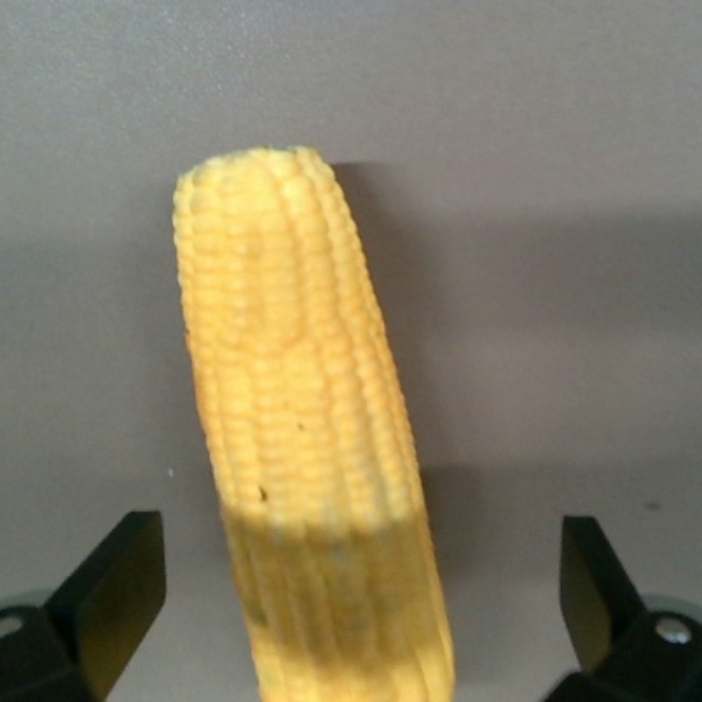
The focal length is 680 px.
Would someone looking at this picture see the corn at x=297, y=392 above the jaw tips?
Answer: yes
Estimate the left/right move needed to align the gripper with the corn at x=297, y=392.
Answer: 13mm to the left
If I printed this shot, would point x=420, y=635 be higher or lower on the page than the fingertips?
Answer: lower
